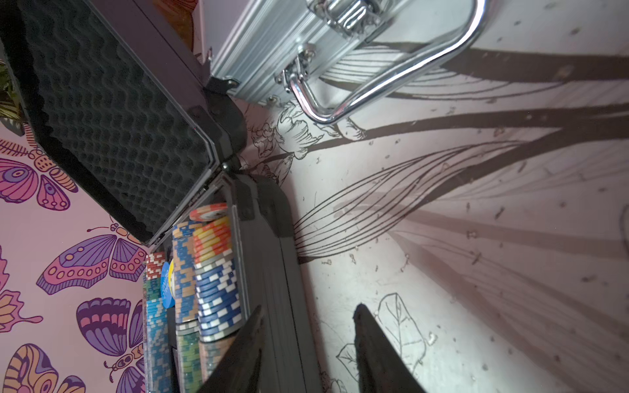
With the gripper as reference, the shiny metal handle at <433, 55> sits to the right.
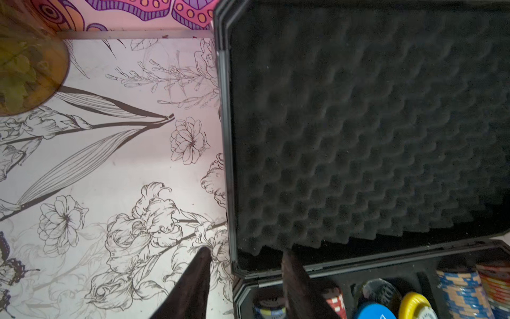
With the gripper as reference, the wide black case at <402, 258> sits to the right.
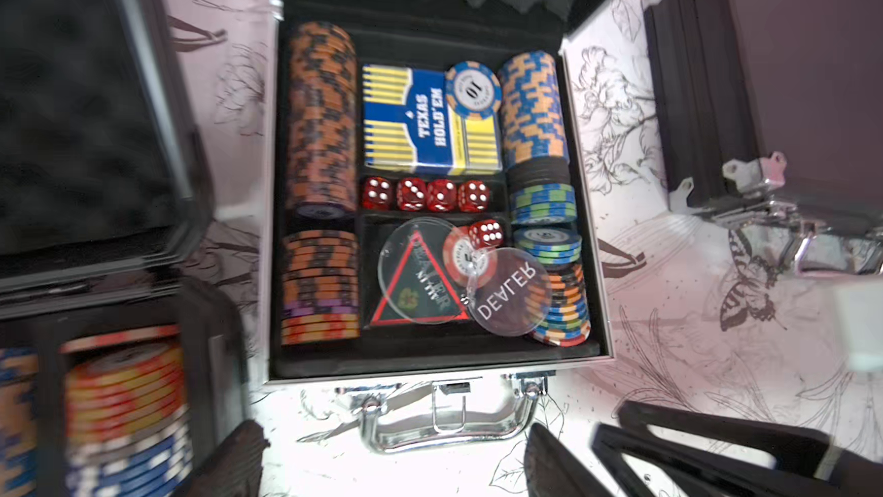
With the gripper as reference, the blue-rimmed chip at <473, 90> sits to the right.
